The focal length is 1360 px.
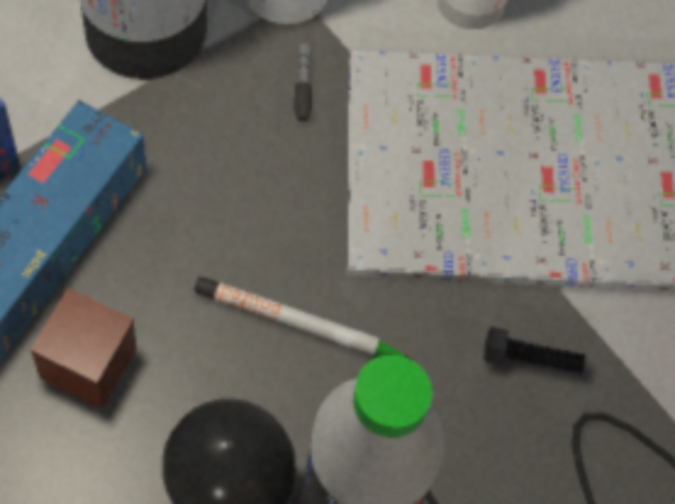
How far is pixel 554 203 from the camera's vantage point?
2.587ft

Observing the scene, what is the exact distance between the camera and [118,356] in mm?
706

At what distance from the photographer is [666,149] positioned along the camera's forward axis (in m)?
0.810

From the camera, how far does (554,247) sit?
0.776 m

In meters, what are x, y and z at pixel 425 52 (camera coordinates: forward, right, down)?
(0.843, 0.054, -0.123)

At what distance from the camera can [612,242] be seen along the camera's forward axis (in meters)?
0.780

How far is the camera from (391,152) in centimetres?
79.6

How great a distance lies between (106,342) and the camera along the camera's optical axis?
696 mm

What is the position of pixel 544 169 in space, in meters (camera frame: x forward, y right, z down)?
(0.798, 0.118, -0.048)

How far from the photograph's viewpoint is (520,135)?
2.649 feet

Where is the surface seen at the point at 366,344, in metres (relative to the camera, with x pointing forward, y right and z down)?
(0.740, 0.015, 0.049)

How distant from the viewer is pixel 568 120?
81.5 centimetres
